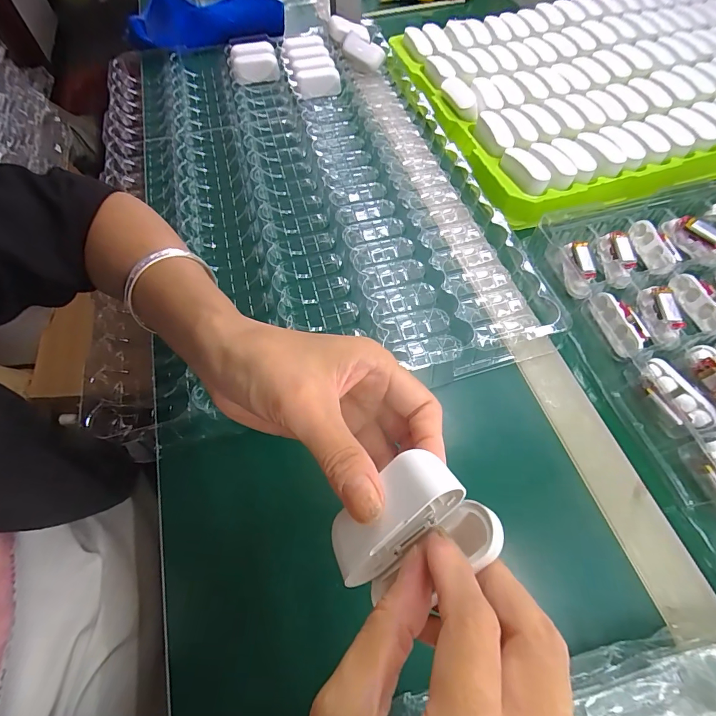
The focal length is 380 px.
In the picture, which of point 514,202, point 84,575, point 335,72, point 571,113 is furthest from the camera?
point 335,72

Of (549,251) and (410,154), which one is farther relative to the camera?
(410,154)

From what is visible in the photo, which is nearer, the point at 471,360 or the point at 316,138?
the point at 471,360

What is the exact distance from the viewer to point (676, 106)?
44.9 centimetres

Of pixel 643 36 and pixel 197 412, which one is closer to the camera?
pixel 197 412

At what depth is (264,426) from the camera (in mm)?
210

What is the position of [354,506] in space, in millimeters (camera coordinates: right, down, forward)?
(-1, 60, 155)

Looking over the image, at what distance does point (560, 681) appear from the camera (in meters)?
0.11

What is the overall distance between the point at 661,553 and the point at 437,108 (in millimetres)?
508

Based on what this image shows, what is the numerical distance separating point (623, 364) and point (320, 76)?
503 mm

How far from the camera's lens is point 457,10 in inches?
25.59

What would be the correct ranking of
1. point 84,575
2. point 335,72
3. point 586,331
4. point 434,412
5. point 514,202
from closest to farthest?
point 434,412
point 84,575
point 586,331
point 514,202
point 335,72

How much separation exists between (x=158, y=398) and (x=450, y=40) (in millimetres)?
602

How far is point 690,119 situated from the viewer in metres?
0.44

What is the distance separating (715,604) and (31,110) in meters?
1.38

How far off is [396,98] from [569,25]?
0.28 m

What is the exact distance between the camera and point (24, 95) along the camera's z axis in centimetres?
87.4

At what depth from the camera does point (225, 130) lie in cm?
48.6

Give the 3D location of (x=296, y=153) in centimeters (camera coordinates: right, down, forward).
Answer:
(-7.5, -25.2, 47.1)

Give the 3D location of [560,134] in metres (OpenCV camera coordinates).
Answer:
(0.230, -0.254, 0.434)

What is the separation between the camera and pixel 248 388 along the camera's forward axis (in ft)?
0.58

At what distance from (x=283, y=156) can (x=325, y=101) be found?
123 mm

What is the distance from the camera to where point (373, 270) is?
1.224 feet
